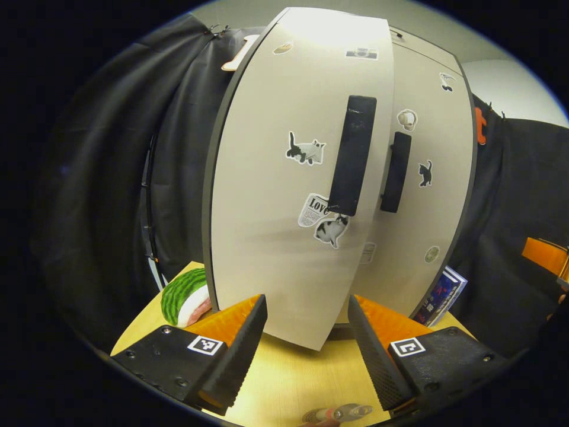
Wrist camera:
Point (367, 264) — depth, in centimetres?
28.1
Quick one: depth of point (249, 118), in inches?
9.7
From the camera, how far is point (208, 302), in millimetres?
459
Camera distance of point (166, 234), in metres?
0.659
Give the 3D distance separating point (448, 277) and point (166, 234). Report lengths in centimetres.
96.1
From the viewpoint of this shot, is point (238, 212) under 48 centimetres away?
yes
